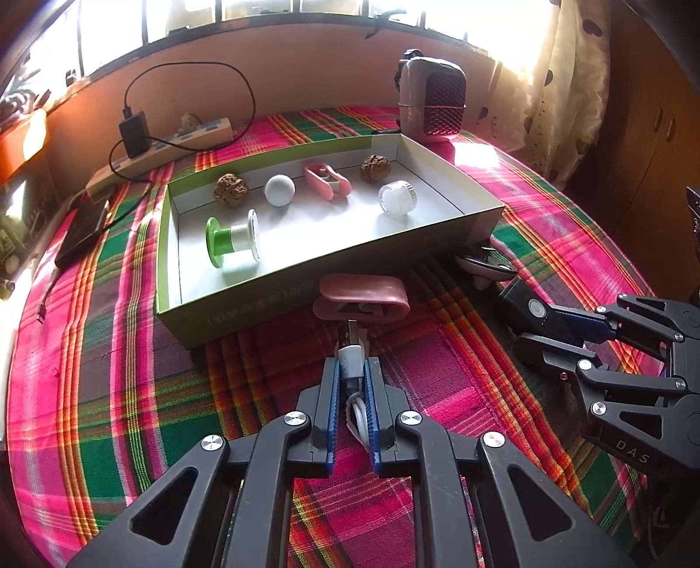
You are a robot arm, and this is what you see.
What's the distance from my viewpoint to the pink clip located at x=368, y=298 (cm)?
Maybe 13.1 cm.

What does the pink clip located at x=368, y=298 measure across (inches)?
1.0 in or so.

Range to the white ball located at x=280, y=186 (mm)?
Roughly 196 mm.

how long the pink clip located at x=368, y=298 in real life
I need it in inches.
That's around 1.7 in.

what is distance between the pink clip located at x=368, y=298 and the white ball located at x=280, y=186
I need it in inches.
~5.0 in

